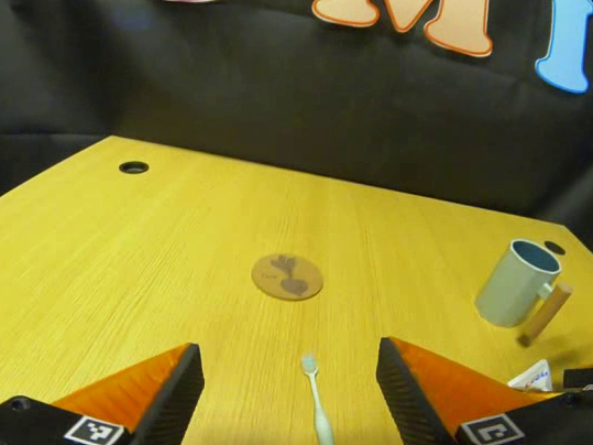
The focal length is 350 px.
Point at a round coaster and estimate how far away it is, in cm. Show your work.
Pixel: (286, 275)
Edge pixels: (252, 277), (321, 277)
Size in pixels = 321 - 252 = 69 px
Actual size ≈ 8.0 cm
Depth = focal length * actual size / size in pixels = 350 * 8.0 / 69 = 40.6 cm
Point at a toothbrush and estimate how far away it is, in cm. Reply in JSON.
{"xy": [310, 369], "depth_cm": 27.2}
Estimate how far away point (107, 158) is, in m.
0.594
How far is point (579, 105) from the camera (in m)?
0.552
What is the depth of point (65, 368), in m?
0.209
